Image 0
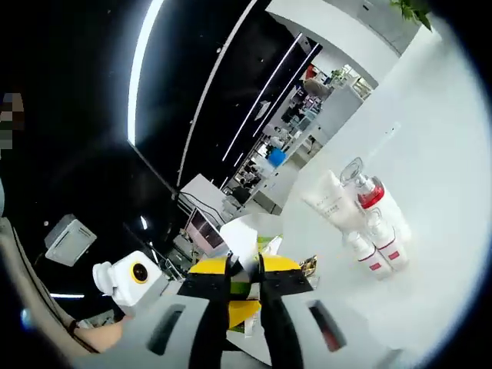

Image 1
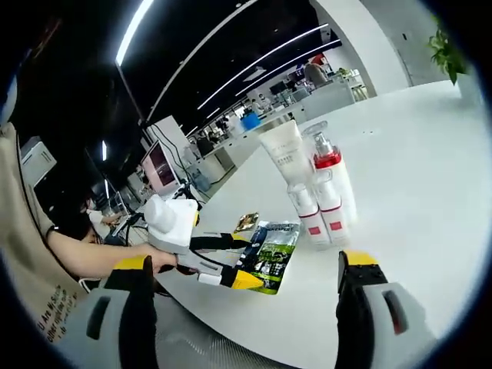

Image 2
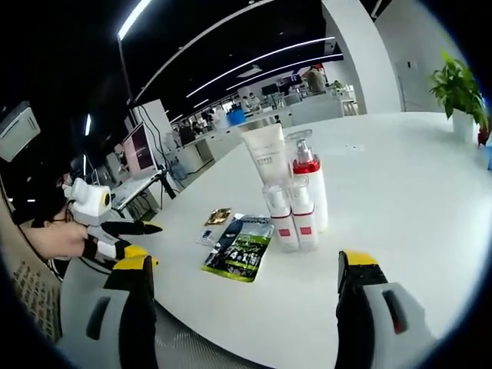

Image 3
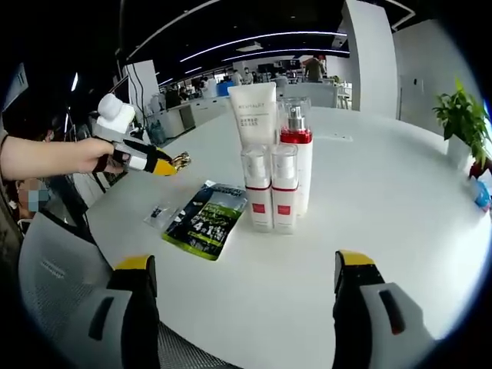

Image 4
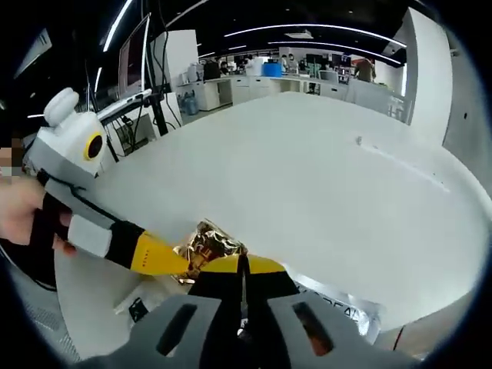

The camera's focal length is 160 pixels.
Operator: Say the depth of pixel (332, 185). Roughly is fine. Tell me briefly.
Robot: The camera is 0.2m from pixel (332, 185).
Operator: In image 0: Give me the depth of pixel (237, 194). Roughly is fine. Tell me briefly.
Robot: 3.9m, roughly.
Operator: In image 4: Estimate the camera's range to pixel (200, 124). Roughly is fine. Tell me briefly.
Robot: It's about 0.4m away.
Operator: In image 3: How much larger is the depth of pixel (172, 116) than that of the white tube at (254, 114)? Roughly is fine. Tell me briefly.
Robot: 3.0m farther.
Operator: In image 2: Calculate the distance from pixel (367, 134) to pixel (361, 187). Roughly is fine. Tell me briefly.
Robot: About 0.4m.
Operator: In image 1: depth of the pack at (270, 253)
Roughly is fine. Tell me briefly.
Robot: About 0.3m.
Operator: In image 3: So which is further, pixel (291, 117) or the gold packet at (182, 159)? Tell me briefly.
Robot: Probably the gold packet at (182, 159).
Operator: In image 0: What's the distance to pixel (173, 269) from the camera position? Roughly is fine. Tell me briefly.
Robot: It's roughly 1.2m from the lens.
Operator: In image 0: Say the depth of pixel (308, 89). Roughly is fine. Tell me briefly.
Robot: Pixel (308, 89) sits about 3.2m away.
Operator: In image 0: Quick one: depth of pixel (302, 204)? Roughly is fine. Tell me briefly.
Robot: I'd say 0.7m.
